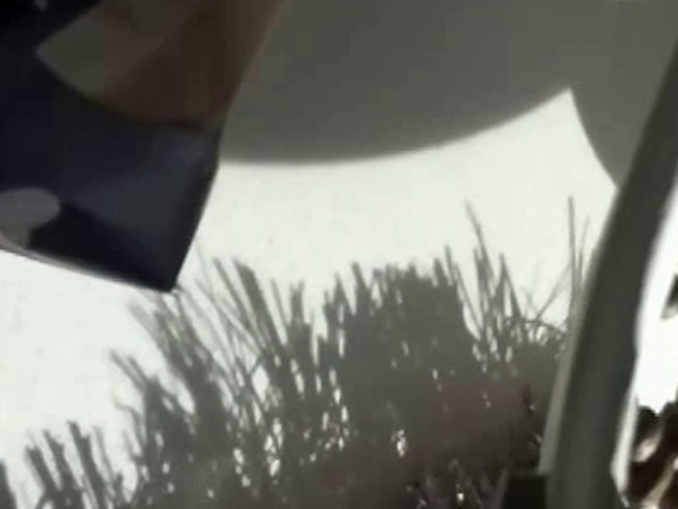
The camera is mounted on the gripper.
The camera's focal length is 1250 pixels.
**Question:** Which is closer to where the photo was taken from, pixel (197,9) or pixel (420,316)?
**Answer:** pixel (197,9)

**Question:** How far is pixel (301,380) from me, looking through this camera (inches)? Round it. Leave out the unit.
**Answer:** 11

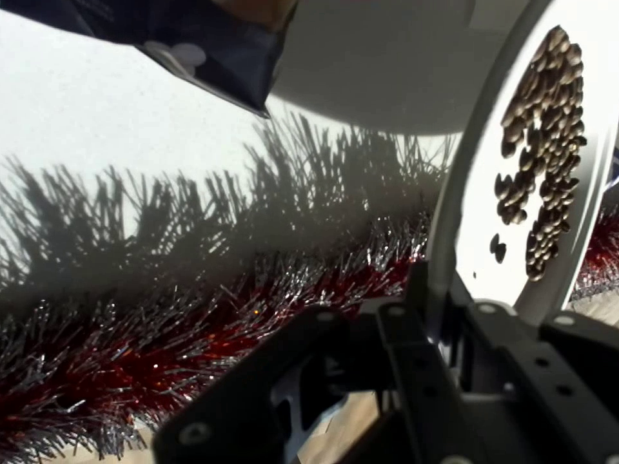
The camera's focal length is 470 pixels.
**Question:** How far is pixel (280,290) from me, looking through this camera (inches)? Round it. Leave out the unit.
**Answer:** 11

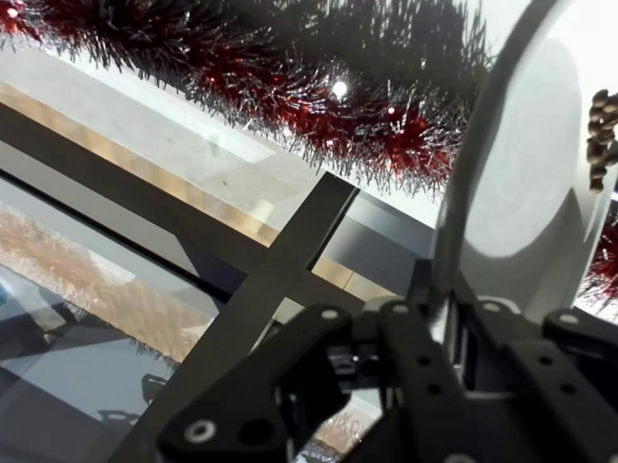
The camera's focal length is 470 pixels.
**Question:** How far is pixel (486,362) from me, looking through this camera (inches)? Round it. Leave out the unit.
**Answer:** 4

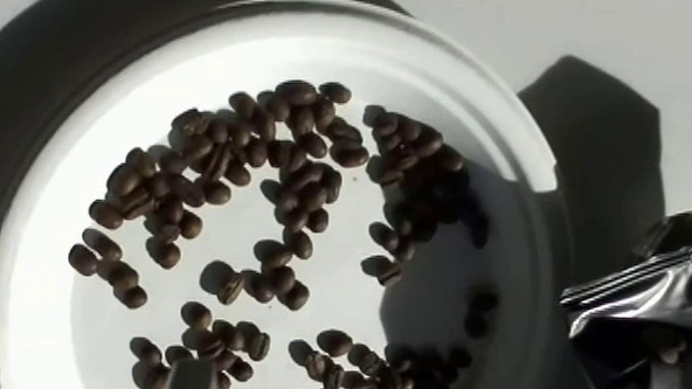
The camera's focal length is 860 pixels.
**Question:** How far is the beans located at (201,146) from me, looking through this camera (inches)? Round it. Leave out the unit.
**Answer:** 12

